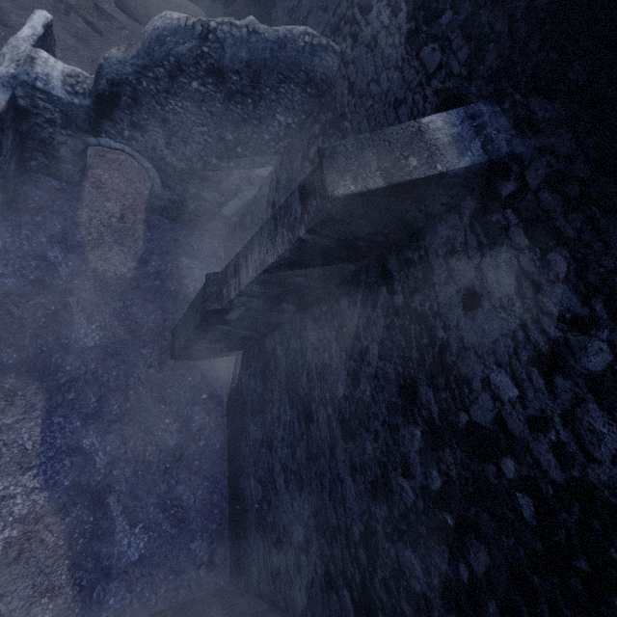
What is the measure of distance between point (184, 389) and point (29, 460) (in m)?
2.26

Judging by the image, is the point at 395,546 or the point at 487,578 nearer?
the point at 487,578

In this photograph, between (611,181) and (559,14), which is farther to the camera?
(559,14)

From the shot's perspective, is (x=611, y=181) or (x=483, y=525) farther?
(x=483, y=525)

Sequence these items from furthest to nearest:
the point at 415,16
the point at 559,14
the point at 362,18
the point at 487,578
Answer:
the point at 362,18 > the point at 415,16 > the point at 559,14 > the point at 487,578

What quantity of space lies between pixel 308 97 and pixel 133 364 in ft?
18.1

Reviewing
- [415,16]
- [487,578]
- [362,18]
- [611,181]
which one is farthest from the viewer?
[362,18]

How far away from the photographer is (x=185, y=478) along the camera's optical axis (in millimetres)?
5270

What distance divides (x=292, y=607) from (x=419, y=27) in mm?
7021

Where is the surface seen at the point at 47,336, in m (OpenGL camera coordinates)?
(-4.21, -0.46, -4.98)

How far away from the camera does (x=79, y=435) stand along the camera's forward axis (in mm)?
4695

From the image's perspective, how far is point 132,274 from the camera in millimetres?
6215

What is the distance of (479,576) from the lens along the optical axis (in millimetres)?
2219

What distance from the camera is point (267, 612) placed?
12.8ft

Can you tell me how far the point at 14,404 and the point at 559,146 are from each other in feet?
22.7

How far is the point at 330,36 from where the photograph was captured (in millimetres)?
5195

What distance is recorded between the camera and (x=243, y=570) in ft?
15.6

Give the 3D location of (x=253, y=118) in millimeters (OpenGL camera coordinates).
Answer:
(-960, 3298, -5344)

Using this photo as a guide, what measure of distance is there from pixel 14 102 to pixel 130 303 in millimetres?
3441

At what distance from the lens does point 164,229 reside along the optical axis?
7074 mm

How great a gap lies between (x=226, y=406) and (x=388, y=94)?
582 centimetres

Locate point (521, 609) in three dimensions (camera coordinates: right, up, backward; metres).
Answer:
(1.38, -1.96, -2.00)

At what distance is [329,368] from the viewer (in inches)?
153
